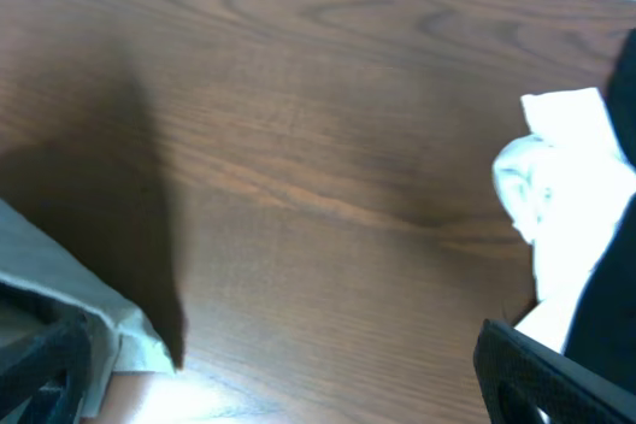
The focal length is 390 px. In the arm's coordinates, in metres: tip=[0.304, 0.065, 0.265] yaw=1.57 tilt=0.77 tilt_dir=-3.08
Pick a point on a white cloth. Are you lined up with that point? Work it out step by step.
White cloth: pixel (566, 177)
Spot straight below the gripper: (300, 345)
Gap right in the image ≈ 0.256 m
Gap up in the image ≈ 0.153 m
Image right, in the arm's axes = (cos(yaw), sin(yaw)) = (cos(1.57), sin(1.57)) = (0.001, 1.000)
Image up, in the arm's axes = (-sin(yaw), cos(yaw)) = (-1.000, 0.001)
Move = gap right * image right + gap up * image up = 0.256 * (0.001, 1.000) + 0.153 * (-1.000, 0.001) = (-0.153, 0.256) m
Goal = tip + move = (0.304, 0.065) + (-0.153, 0.256) = (0.151, 0.321) m
Distance to move = sqrt((-0.153)^2 + 0.256^2) = 0.298 m
Lined up (within 0.02 m)? 0.298 >= 0.02, so no
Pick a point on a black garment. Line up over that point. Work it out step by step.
Black garment: pixel (619, 341)
Spot straight below the gripper: (300, 345)
Gap right in the image ≈ 0.254 m
Gap up in the image ≈ 0.005 m
Image right, in the arm's axes = (cos(yaw), sin(yaw)) = (cos(1.57), sin(1.57)) = (0.001, 1.000)
Image up, in the arm's axes = (-sin(yaw), cos(yaw)) = (-1.000, 0.001)
Move = gap right * image right + gap up * image up = 0.254 * (0.001, 1.000) + 0.005 * (-1.000, 0.001) = (-0.005, 0.254) m
Goal = tip + move = (0.304, 0.065) + (-0.005, 0.254) = (0.299, 0.319) m
Distance to move = sqrt((-0.005)^2 + 0.254^2) = 0.254 m
Lined up before the move (within 0.02 m)? 0.254 >= 0.02, so no
